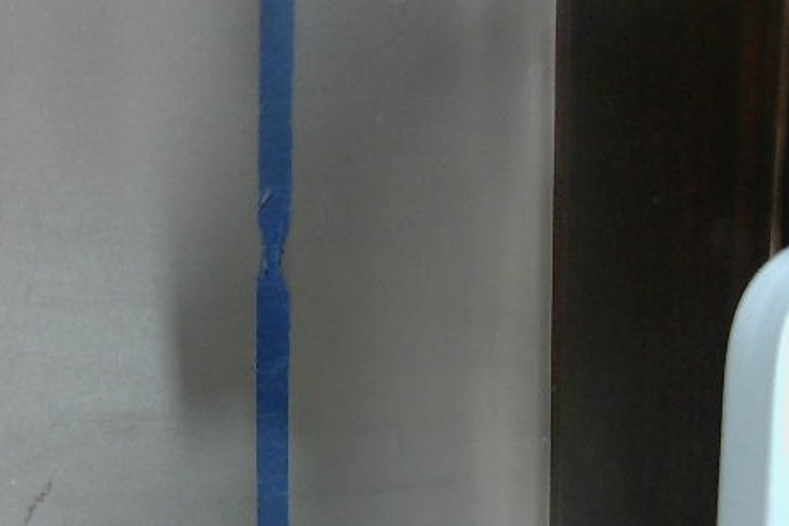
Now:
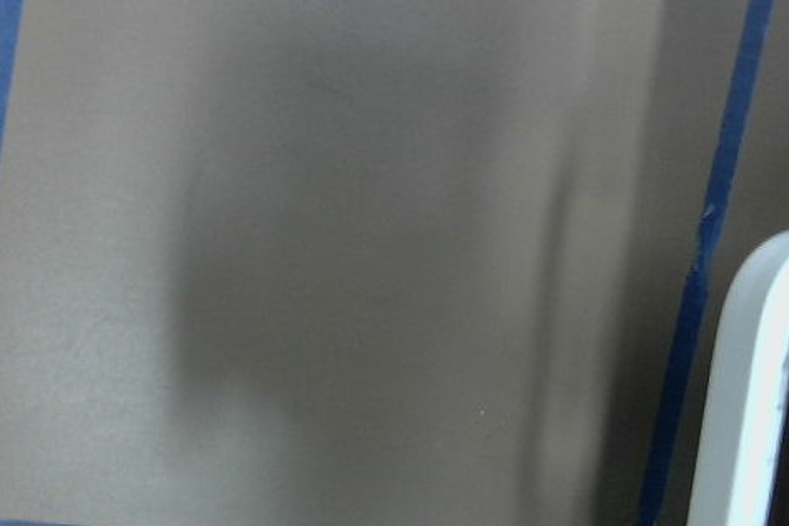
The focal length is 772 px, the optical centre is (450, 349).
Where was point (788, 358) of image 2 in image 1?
moved
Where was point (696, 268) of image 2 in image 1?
[266, 267]
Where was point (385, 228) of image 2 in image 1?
out of view
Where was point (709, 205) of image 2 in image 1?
[266, 188]
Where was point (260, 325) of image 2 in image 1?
out of view
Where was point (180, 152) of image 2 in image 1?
out of view
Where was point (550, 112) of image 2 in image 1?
[12, 110]
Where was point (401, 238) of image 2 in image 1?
out of view
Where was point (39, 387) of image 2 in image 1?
out of view
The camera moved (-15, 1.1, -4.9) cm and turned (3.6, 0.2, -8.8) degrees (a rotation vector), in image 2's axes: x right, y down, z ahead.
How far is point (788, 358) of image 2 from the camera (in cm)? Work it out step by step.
Match in image 1: it moved, so can't triangulate
Estimated depth ≈ 14.2 cm
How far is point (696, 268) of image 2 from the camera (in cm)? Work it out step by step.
Match in image 1: (266, 267)
Lens distortion: small
Corrected for the turn = (266, 267) rotated by (-3.6, -0.2, 8.8) degrees = (275, 288)
Parallax in x = 275 - 696 = -421 px
Pixels from centre = 275 - 450 = -175 px
Depth = (focal length × move right - pixels from centre × move ahead) / parallax = (772 × (-15) - (-175) × (-4.9)) / (-421) = (-11580 - 857.5) / (-421) = -12437.5 / (-421) = 29.5 cm
